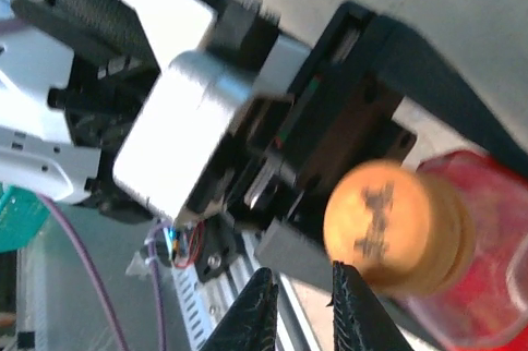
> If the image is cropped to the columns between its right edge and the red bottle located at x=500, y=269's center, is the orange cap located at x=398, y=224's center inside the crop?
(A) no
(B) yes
(A) no
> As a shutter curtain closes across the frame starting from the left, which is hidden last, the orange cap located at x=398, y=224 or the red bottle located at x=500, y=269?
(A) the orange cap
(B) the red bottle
(B) the red bottle
